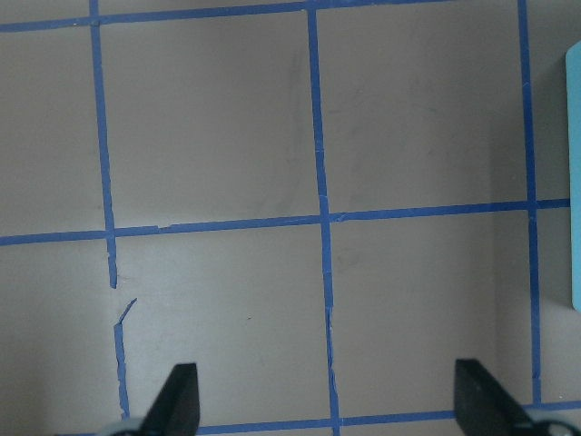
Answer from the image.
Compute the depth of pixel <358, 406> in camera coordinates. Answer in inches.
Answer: 19.5
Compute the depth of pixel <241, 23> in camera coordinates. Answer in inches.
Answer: 18.6
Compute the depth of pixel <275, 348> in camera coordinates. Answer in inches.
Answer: 19.4
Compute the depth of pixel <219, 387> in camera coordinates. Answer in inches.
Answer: 19.5
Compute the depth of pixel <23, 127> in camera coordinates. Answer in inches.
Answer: 18.9
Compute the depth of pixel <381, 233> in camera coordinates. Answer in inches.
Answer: 19.1
